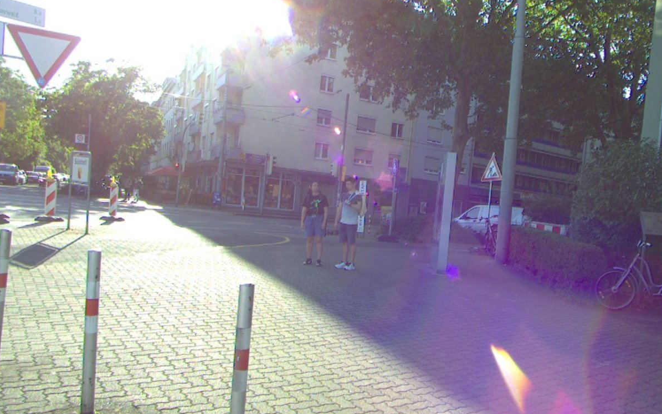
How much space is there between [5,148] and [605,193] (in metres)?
81.6

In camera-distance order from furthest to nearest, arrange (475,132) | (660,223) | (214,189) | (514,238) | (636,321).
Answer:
(214,189), (475,132), (514,238), (660,223), (636,321)

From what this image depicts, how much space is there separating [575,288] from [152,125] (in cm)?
3925

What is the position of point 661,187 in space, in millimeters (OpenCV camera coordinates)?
(5607, -335, 8742)

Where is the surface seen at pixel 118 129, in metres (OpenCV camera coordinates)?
(-15.48, -5.44, 42.71)

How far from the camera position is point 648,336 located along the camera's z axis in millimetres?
6513

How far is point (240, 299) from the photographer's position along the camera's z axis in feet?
23.8

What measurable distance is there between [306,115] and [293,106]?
1.25 metres

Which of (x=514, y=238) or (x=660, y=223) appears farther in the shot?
(x=514, y=238)

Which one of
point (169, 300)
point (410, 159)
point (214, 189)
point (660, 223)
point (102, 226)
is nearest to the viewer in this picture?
point (169, 300)

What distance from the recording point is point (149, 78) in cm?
4632

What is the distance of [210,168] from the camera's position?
1958 inches

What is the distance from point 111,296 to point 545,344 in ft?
16.9

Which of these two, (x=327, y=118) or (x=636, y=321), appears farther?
(x=327, y=118)

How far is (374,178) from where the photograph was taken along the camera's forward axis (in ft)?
161

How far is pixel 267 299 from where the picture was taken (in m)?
7.26

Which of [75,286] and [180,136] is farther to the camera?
[180,136]

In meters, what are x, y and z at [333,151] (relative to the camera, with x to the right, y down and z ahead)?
(0.35, -4.55, 47.40)

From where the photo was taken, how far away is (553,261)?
9.32m

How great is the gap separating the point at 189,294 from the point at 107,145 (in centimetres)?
4118

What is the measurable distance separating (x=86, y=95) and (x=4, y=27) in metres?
40.4

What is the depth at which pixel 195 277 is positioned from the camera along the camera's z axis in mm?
8520

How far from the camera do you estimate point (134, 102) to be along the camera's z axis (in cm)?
4300
